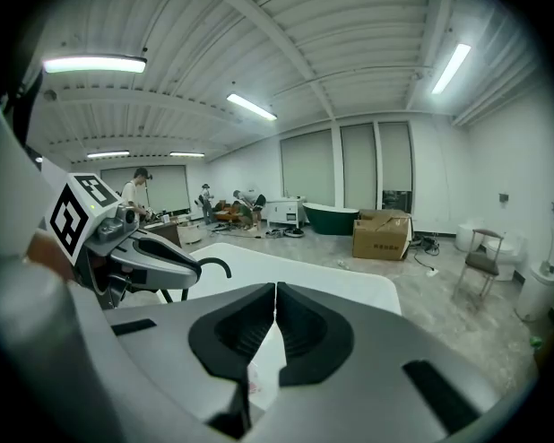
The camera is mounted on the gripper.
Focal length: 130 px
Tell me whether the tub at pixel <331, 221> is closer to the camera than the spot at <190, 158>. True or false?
True.
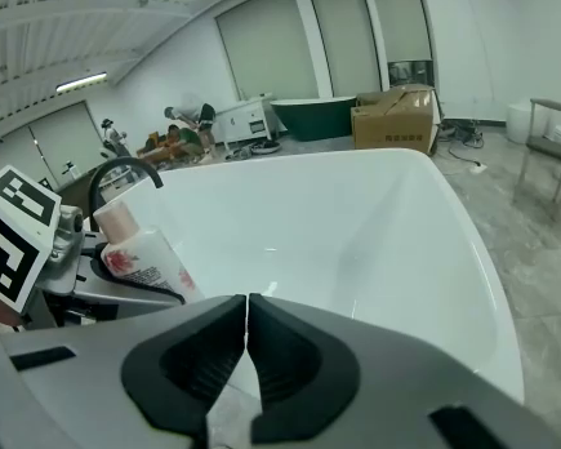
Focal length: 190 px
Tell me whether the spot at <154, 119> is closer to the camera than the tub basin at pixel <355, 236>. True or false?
False.
